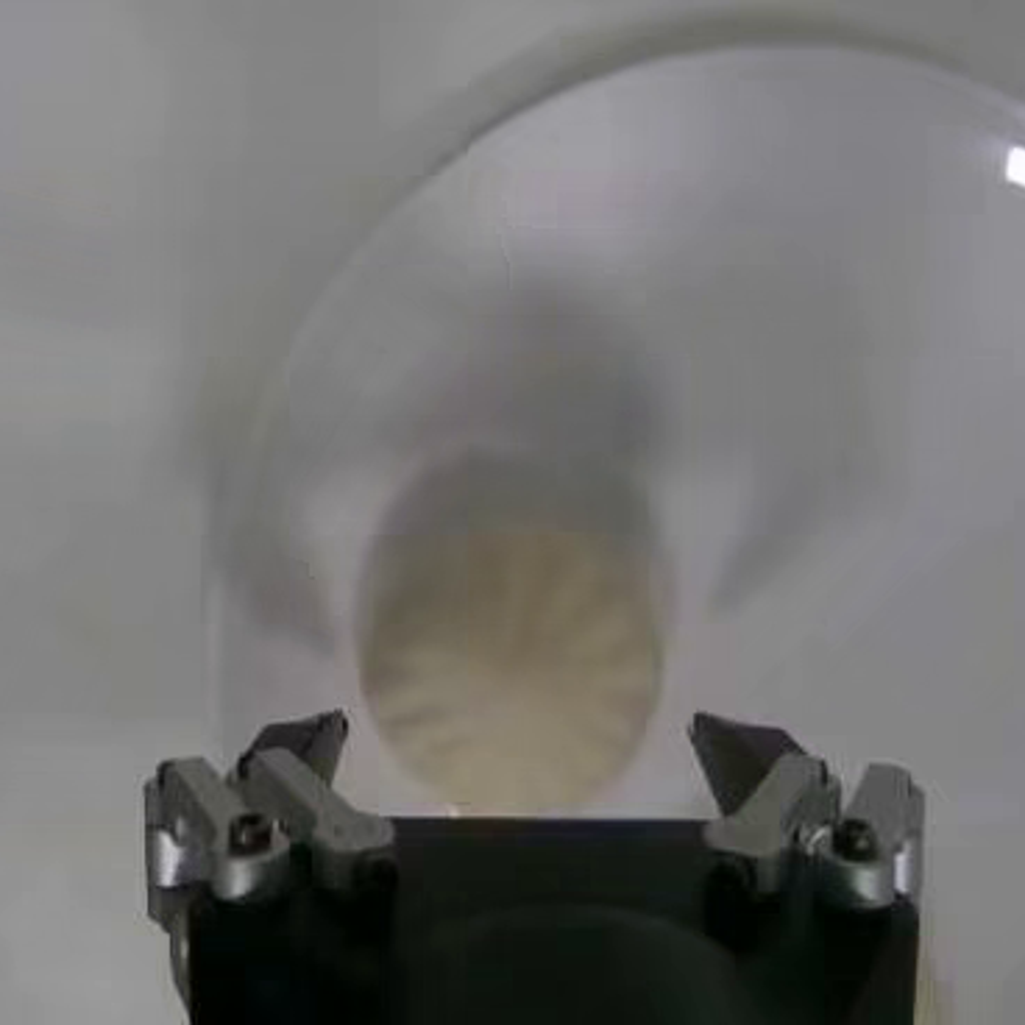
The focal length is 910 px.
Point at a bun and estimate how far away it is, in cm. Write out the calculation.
Pixel: (505, 633)
Opposite edges: (363, 669), (658, 669)
Apparent span = 658 - 363 = 295 px
Real span ≈ 8.7 cm
Distance from the camera = focal length × real span / apparent span = 910 × 8.7 / 295 = 26.8 cm
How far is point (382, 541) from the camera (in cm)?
26.0
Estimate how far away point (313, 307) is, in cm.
26.2
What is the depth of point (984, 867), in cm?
28.2
